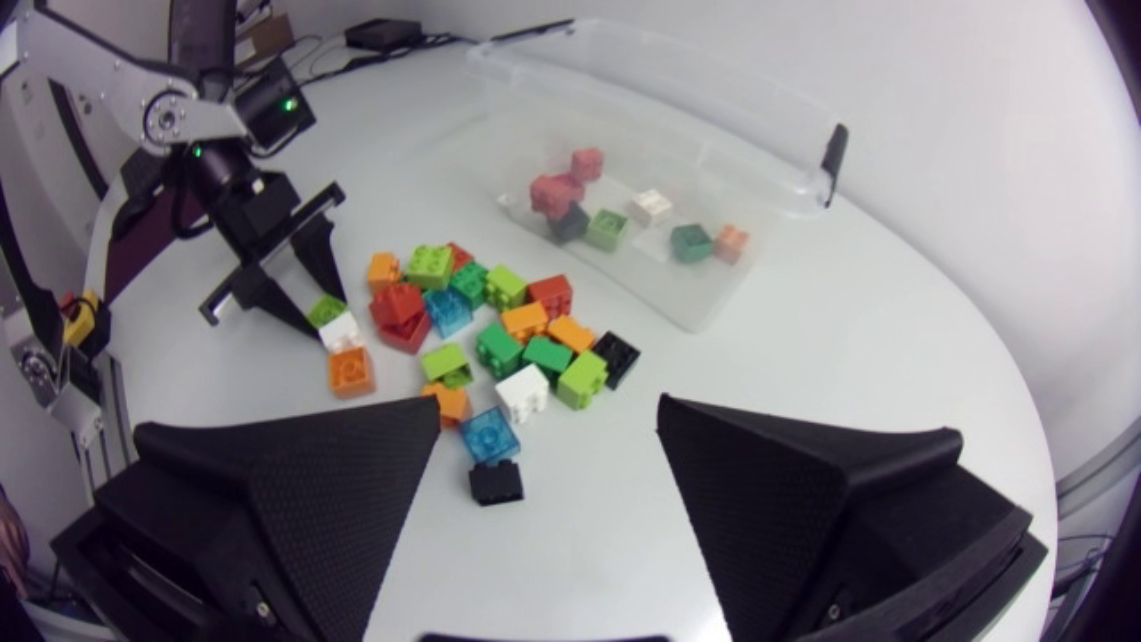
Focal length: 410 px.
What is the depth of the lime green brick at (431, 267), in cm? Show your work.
Actual size ≈ 3.7 cm
Opposite edges: (407, 265), (452, 269)
Size in pixels = sqrt((452 - 407)^2 + (269 - 265)^2) = 45 px
Distance from the camera = focal length * actual size / size in pixels = 410 * 3.7 / 45 = 33.7 cm
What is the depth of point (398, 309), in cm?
28.8
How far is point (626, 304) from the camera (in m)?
0.35
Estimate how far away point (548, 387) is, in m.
0.30
